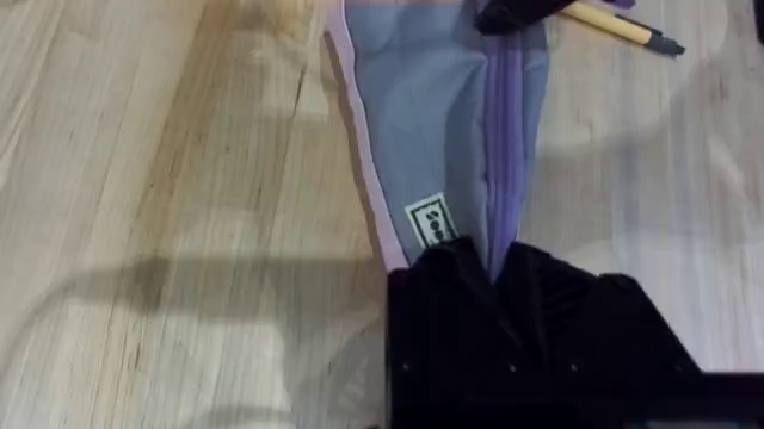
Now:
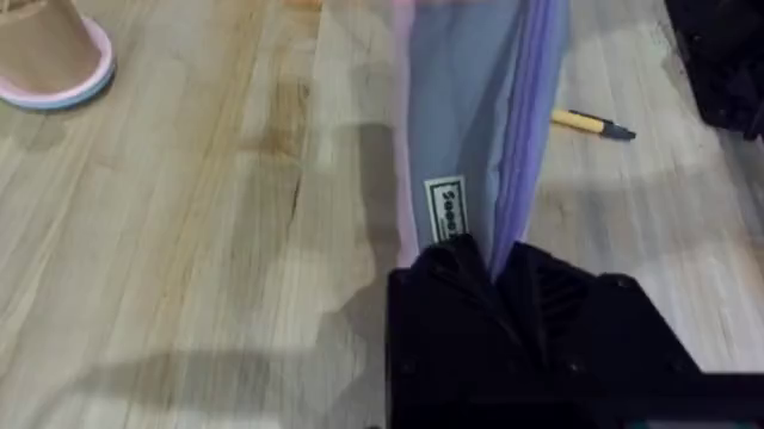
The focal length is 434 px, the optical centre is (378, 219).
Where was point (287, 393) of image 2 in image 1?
[283, 297]
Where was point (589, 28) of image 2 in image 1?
out of view
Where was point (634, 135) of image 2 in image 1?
[682, 50]
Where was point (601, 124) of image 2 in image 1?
[647, 34]
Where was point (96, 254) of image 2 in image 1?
[73, 134]
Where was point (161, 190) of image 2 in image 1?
[147, 67]
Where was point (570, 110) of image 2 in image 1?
[615, 14]
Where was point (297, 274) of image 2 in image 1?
[298, 174]
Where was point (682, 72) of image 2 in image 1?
out of view
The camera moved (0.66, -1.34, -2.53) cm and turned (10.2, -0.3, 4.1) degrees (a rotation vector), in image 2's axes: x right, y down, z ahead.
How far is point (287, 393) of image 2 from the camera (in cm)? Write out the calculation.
In image 1: (283, 297)
Lens distortion: small
Without the rotation = (283, 297) rotated by (-10.2, 0.3, -4.1) degrees = (290, 387)
Shift in y = 387 - 393 = -6 px, too small to triangulate
Estimated depth ~ 25.9 cm
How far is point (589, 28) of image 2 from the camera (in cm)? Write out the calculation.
In image 1: out of view, so can't triangulate
Estimated depth ~ 45.2 cm
